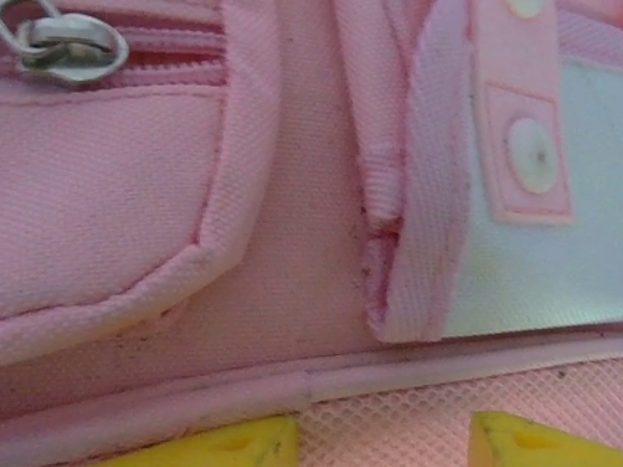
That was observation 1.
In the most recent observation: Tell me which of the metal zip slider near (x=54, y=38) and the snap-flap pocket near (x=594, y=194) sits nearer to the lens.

the metal zip slider

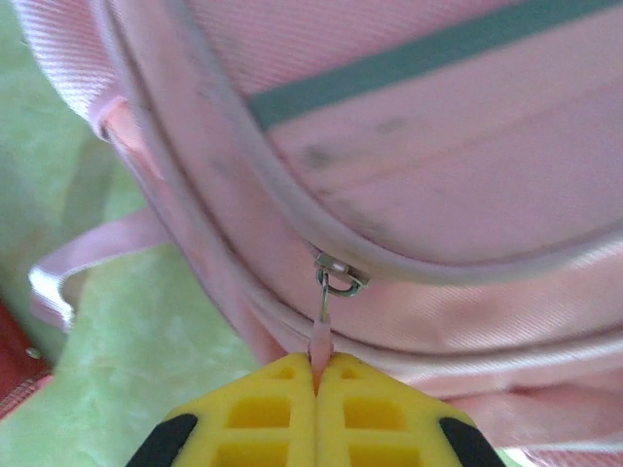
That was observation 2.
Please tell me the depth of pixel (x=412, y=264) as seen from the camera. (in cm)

9.7 centimeters

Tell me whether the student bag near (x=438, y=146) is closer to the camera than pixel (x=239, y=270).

yes

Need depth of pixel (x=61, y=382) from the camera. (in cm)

21.5 centimeters

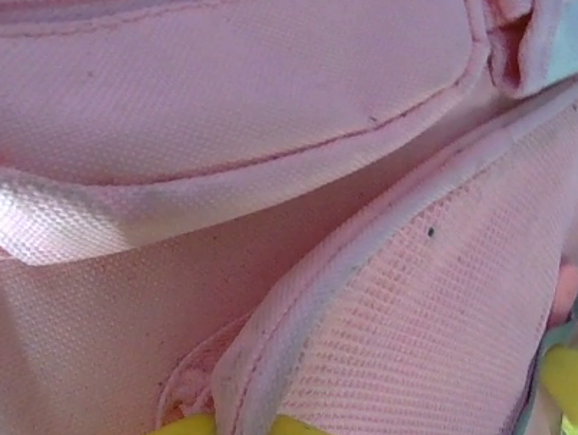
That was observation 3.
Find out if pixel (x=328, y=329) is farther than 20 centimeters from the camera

no

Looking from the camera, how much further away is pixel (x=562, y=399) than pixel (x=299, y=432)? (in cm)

13.9 centimeters

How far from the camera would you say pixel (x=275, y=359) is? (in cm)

8.3 centimeters

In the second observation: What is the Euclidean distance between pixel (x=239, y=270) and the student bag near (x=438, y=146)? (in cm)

7.1 centimeters

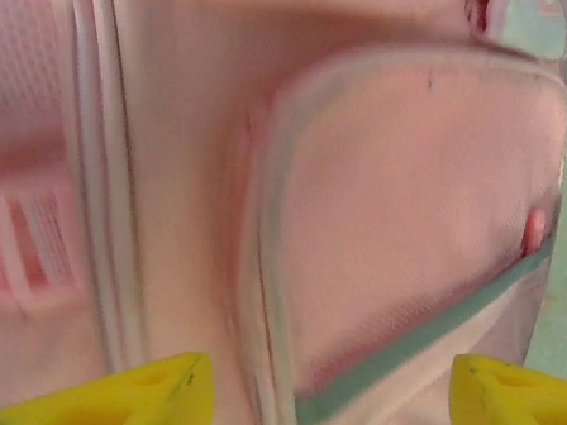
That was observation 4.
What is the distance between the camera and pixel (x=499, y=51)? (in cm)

18.8 centimeters

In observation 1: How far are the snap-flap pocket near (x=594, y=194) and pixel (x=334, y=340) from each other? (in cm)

5.6 centimeters

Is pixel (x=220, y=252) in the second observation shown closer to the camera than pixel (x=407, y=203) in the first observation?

no

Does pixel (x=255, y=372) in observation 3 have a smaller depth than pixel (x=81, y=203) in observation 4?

yes

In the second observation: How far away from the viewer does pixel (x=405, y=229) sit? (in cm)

9.7 centimeters

